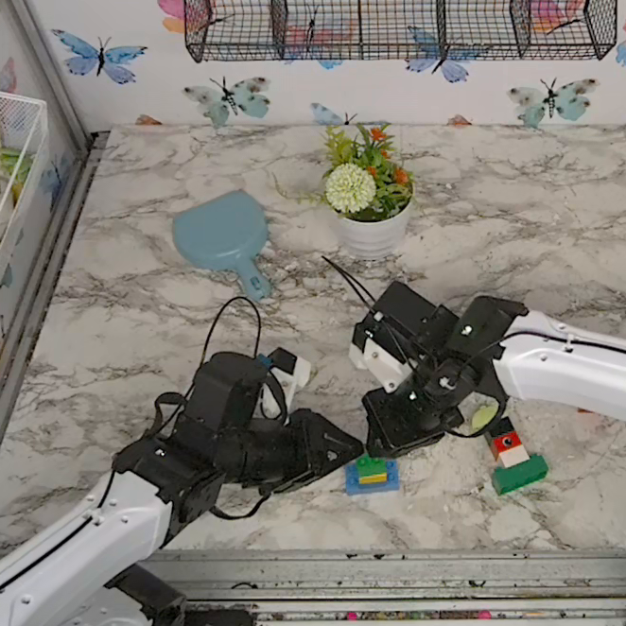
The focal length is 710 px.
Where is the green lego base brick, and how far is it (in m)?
(512, 478), 0.852 m
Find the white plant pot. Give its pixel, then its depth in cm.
(360, 235), 103.2 cm
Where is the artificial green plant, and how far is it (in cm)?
(363, 182), 93.3 cm
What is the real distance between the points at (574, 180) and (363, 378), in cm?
49.3
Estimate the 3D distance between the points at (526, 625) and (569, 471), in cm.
18.2
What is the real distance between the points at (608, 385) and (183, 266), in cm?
71.6
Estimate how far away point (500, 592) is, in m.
0.809
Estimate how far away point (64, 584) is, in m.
0.490
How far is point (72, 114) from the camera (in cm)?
120.0
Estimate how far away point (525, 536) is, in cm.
83.1
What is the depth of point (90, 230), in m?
1.112
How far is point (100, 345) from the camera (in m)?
0.990
